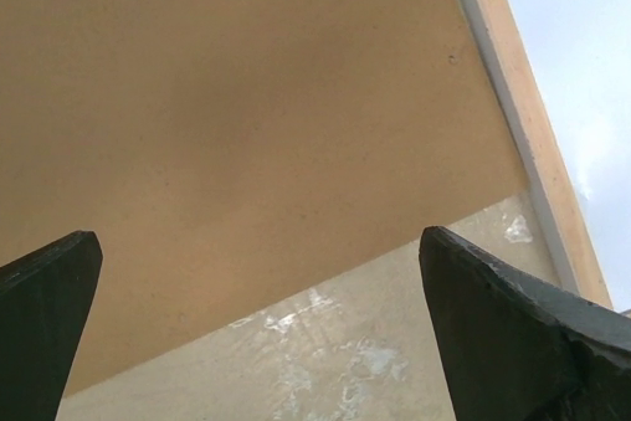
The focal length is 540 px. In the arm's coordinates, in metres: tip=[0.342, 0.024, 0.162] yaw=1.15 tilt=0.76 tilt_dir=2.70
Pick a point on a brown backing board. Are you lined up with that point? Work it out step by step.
Brown backing board: at (153, 32)
Spot straight below the gripper: (266, 178)
Error right in the picture: about -0.060 m
Error up in the picture: about 0.077 m
Picture right, in the arm's axes = (cos(yaw), sin(yaw)) = (cos(1.15), sin(1.15)) = (0.408, 0.913)
Picture up, in the arm's axes = (-sin(yaw), cos(yaw)) = (-0.913, 0.408)
Move = error right * picture right + error up * picture up = -0.060 * (0.408, 0.913) + 0.077 * (-0.913, 0.408) = (-0.095, -0.023) m
Target = tip + move = (0.342, 0.024) + (-0.095, -0.023) = (0.247, 0.001) m
Length of the move = sqrt((-0.095)^2 + (-0.023)^2) = 0.098 m
Lined up (within 0.02 m)? 0.098 >= 0.02, so no
